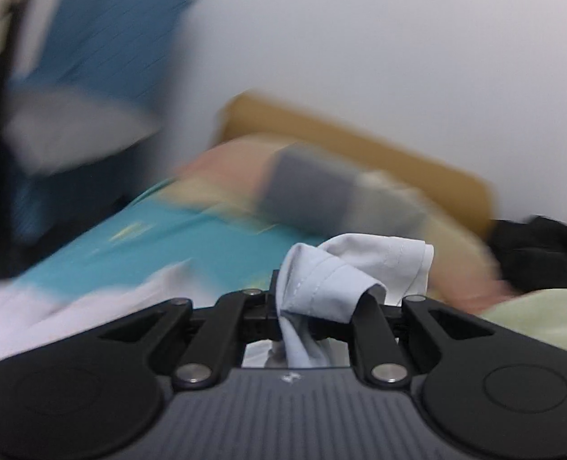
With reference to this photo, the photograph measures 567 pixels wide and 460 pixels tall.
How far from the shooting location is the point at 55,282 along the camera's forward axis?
29.2cm

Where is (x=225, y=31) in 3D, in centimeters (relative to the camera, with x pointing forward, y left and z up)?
(93.4, 19.3, 63.2)

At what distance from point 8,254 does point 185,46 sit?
0.854 m

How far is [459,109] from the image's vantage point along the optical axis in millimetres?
816

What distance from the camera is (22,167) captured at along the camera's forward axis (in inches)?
22.61

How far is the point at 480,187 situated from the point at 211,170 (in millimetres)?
696

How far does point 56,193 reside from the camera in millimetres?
678

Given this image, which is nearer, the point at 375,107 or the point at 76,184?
the point at 76,184

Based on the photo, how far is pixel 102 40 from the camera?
0.850 metres

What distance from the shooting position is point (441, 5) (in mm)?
742

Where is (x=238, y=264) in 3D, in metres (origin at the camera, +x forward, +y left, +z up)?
(0.451, 0.060, -0.047)

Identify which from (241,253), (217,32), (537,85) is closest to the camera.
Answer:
(241,253)

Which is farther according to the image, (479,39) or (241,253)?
(479,39)

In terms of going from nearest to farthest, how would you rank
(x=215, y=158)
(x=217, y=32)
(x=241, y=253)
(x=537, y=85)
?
1. (x=241, y=253)
2. (x=215, y=158)
3. (x=537, y=85)
4. (x=217, y=32)

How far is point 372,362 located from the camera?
0.209 feet

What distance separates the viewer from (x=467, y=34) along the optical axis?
0.747 meters

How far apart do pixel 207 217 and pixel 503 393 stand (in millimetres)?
518

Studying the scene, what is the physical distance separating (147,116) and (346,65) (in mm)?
596

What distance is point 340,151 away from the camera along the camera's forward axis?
81.2 cm

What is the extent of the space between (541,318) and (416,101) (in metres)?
0.744

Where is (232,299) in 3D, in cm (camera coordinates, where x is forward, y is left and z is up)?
(9.1, 1.4, -1.9)

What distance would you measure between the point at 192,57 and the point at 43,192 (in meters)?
0.655
